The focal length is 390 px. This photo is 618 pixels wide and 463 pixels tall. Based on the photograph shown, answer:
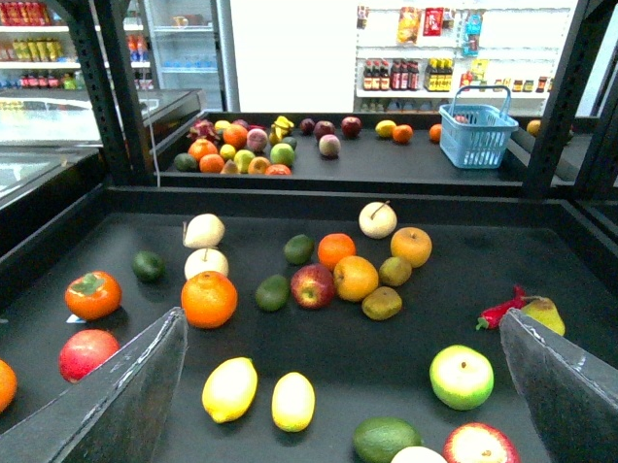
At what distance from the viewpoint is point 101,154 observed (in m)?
1.042

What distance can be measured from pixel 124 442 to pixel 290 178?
3.428 ft

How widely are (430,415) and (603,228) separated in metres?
0.669

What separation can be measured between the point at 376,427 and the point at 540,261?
0.602 metres

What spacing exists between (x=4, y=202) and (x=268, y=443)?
2.259 feet

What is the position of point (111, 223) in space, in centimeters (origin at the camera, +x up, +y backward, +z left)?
(2.0, -100.2, 51.5)

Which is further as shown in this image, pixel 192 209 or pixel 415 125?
pixel 415 125

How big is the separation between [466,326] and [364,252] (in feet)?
0.930

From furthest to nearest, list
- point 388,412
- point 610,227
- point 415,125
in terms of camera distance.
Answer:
point 415,125 → point 610,227 → point 388,412

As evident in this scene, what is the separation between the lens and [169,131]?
5.000ft

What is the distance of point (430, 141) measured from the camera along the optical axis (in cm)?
164.0

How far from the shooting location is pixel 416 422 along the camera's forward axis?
20.58 inches

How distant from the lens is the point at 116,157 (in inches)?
39.35

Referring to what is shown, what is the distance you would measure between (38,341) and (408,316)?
0.644 m

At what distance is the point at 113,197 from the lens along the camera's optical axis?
3.374 feet

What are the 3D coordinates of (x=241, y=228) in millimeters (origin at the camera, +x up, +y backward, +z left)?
(7, -975, 170)

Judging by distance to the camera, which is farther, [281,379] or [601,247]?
[601,247]

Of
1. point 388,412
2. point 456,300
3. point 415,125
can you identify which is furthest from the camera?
point 415,125

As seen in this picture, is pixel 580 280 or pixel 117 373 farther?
pixel 580 280

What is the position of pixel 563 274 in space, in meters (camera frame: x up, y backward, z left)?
(-0.091, -0.814, -0.539)

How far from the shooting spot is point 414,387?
57.1cm

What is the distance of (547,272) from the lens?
2.690 feet

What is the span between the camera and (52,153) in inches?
39.49
